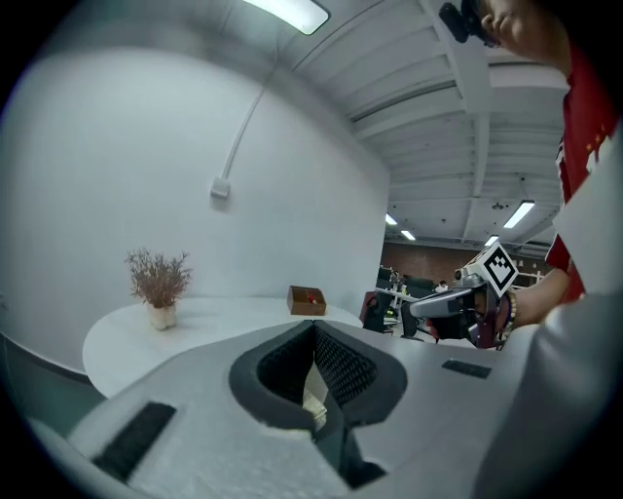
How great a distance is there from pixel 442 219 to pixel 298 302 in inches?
177.11

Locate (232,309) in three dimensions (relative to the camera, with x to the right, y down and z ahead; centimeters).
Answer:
(-38.8, 30.5, 64.2)

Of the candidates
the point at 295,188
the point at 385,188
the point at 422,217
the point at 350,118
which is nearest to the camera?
the point at 295,188

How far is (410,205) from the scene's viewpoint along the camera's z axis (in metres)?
3.068

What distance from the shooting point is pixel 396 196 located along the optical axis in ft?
9.267

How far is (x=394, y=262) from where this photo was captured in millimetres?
5473

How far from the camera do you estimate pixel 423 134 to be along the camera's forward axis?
118.7 cm

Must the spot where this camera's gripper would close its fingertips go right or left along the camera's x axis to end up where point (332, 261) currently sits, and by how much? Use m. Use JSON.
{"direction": "right", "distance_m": 0.183}

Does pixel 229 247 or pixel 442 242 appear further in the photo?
pixel 442 242

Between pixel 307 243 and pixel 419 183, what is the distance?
2.443m

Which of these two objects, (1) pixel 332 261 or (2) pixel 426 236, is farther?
(2) pixel 426 236

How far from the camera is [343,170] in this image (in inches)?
50.41

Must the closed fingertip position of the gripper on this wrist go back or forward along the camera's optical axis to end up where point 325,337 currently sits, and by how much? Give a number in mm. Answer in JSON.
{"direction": "back", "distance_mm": 21}

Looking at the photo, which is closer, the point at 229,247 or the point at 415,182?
the point at 229,247

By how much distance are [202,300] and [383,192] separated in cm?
225.1

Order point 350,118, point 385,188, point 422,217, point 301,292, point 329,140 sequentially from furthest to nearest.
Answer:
point 422,217 → point 385,188 → point 350,118 → point 329,140 → point 301,292

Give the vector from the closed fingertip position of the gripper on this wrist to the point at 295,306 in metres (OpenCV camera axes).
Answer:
(-0.089, 0.252, 0.616)

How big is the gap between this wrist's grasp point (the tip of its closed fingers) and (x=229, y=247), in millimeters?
791

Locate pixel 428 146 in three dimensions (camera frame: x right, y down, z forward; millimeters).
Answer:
(1466, -1259, 1317)

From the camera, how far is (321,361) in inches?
3.54

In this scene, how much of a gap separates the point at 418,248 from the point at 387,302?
17.118ft

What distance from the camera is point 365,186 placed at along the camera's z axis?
5.106 ft

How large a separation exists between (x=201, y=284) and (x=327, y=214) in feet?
3.331

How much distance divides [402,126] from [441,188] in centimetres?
151.7

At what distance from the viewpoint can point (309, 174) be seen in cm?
104.0

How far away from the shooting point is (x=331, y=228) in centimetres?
125.2

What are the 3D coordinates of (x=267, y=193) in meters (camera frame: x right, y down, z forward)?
(-0.271, -0.335, 0.857)
